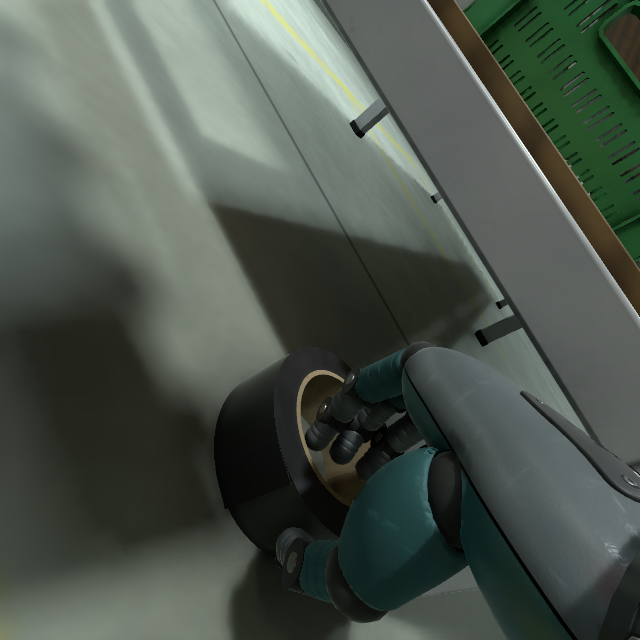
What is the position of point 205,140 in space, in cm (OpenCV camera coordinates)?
(-11.4, -17.9, 36.6)

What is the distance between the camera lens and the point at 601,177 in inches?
13.38

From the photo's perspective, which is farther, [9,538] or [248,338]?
[248,338]

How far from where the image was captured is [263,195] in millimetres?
408

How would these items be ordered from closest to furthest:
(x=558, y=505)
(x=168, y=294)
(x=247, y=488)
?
(x=558, y=505) < (x=247, y=488) < (x=168, y=294)

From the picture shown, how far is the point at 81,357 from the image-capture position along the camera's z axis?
17.0 centimetres

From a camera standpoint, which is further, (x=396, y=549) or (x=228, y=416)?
(x=228, y=416)

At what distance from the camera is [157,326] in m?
0.211

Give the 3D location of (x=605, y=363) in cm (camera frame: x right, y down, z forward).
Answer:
(12.3, 1.9, 15.8)

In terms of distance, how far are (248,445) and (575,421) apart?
9.870ft

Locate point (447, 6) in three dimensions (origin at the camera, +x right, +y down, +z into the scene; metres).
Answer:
(0.065, -0.159, 0.186)

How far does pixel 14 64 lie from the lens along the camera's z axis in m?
0.224

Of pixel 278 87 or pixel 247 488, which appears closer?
pixel 247 488

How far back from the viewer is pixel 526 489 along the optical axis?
7.2cm

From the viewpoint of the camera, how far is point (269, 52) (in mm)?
776

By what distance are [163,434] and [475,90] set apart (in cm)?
22.2

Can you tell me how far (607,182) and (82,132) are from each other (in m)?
0.432

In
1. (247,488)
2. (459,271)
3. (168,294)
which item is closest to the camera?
(247,488)

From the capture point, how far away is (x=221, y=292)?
0.887 ft

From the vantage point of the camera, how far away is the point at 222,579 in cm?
17.0

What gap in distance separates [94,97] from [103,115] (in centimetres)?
1.6

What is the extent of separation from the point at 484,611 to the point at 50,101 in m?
0.531

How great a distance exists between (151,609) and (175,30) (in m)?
0.562
